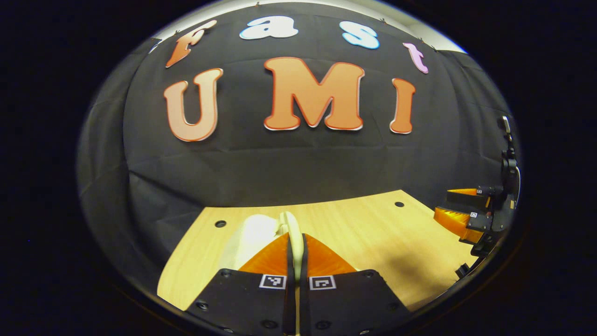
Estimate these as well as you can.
### What's the distance from my viewpoint to point (307,196)?
Options: 0.447 metres | 0.683 metres
0.683 metres

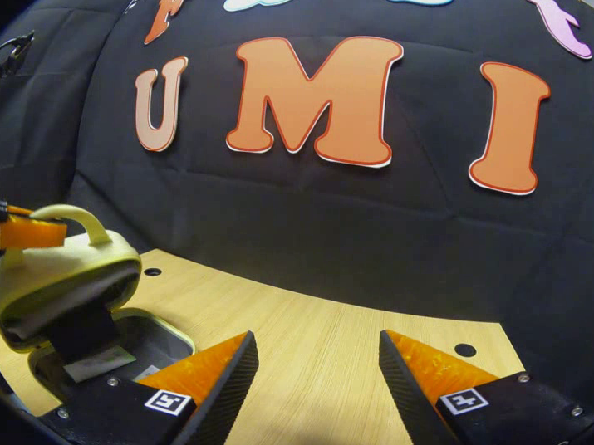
### What's the distance from my viewpoint to point (230,255)?
Options: 0.700 metres | 1.259 metres
0.700 metres

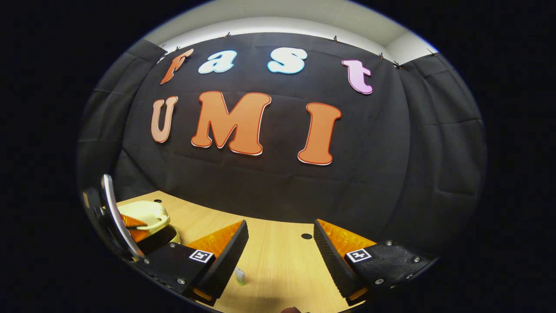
### What's the distance from my viewpoint to point (280,205)?
Options: 0.641 metres | 0.388 metres
0.641 metres

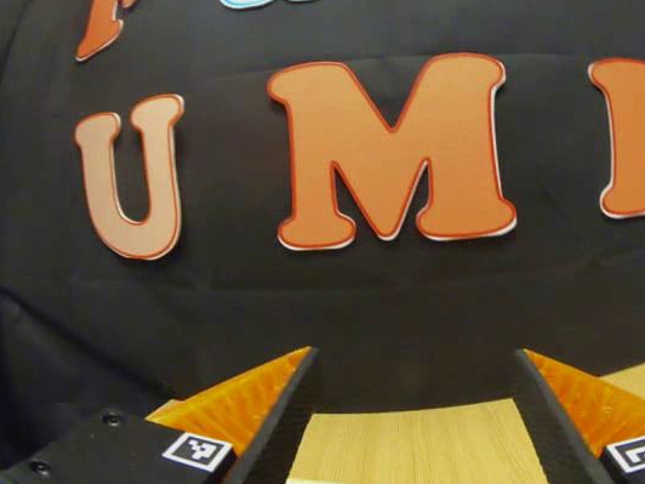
### What's the distance from my viewpoint to point (337,406)?
Options: 0.985 metres | 0.693 metres | 0.488 metres
0.693 metres

